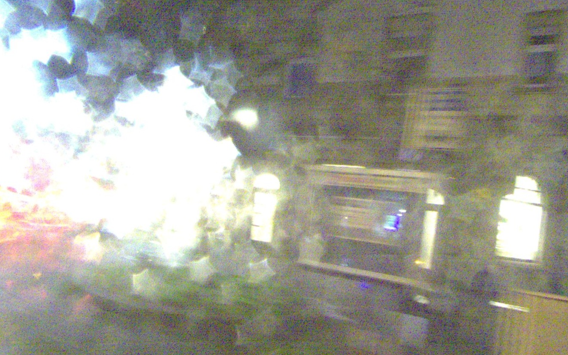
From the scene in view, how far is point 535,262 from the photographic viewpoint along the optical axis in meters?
14.0

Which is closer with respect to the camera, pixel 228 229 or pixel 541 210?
pixel 541 210

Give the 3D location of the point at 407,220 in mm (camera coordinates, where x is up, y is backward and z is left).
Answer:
(-416, -4477, -1207)

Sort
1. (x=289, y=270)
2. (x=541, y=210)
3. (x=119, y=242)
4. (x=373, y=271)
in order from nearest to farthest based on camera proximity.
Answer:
(x=373, y=271) → (x=289, y=270) → (x=119, y=242) → (x=541, y=210)

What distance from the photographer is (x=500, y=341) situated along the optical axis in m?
6.87

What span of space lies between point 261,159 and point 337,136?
2.96 metres

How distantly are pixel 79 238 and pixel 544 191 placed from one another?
13.9 metres

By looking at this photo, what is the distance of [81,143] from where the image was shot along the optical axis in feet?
41.2

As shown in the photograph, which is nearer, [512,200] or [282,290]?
[282,290]

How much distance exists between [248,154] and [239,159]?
43 cm

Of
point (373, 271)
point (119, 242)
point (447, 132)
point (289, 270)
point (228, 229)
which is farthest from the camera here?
point (228, 229)

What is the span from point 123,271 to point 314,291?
3.95 metres

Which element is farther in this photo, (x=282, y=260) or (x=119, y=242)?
(x=282, y=260)

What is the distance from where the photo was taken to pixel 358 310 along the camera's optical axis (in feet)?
25.2

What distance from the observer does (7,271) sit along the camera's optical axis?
7152mm

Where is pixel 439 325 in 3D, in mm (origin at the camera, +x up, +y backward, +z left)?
(-2375, -7479, -2597)

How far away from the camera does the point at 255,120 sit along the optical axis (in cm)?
1630

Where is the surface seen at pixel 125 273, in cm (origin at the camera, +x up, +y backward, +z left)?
(-145, -687, 251)

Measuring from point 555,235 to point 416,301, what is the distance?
472 inches

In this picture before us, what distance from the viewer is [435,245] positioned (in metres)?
4.30

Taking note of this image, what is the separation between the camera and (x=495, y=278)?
1292 cm

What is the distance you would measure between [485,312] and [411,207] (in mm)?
5896

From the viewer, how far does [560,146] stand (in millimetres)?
12193
